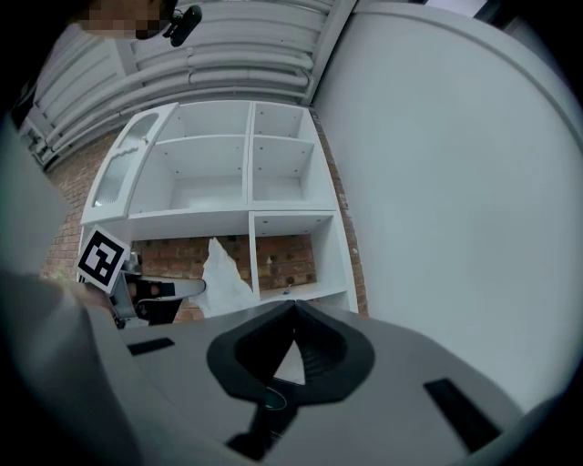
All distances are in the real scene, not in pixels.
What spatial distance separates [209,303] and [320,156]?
582mm

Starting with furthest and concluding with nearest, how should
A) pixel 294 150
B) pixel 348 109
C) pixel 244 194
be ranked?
pixel 348 109
pixel 294 150
pixel 244 194

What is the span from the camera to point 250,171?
407mm

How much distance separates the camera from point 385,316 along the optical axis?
572 mm

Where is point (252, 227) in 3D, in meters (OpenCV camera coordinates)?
(-0.111, -0.016, 0.363)

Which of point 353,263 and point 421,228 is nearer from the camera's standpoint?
point 421,228

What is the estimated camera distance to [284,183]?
700 mm

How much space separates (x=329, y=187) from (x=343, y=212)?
16.69 inches

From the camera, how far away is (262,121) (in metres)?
0.632

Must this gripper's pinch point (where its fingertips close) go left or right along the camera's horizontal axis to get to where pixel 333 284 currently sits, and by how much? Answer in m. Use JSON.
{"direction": "right", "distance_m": 0.145}

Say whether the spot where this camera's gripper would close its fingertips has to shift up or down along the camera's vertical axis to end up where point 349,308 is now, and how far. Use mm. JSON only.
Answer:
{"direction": "down", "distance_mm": 173}

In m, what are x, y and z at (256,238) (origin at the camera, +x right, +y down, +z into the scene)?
(-0.181, 0.028, 0.647)

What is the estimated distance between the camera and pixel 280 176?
69.9 centimetres

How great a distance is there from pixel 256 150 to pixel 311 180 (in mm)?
270

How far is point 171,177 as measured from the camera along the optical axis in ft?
1.683

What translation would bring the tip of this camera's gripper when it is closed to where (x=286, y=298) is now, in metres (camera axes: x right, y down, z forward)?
(-0.013, 0.123, 0.245)

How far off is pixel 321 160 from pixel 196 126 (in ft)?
2.385

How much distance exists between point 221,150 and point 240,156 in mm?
84

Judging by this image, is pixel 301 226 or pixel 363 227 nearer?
pixel 301 226

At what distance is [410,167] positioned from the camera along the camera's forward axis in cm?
41.8

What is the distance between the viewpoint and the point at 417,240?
0.425 metres

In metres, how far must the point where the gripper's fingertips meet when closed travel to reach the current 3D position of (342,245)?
0.345

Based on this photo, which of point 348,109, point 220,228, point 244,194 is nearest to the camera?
point 244,194

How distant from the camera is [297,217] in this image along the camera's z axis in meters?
0.422

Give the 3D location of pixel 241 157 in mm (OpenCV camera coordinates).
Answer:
(-229, -331, 540)

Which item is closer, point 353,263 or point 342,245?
point 342,245

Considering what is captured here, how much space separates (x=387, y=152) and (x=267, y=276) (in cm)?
80.4
